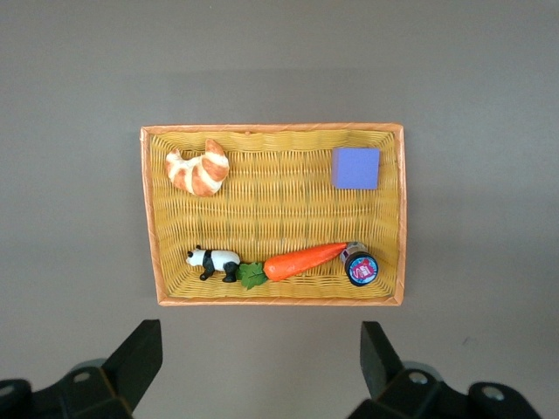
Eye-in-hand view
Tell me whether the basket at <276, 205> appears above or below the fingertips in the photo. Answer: above
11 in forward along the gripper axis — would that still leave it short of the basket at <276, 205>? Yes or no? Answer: yes
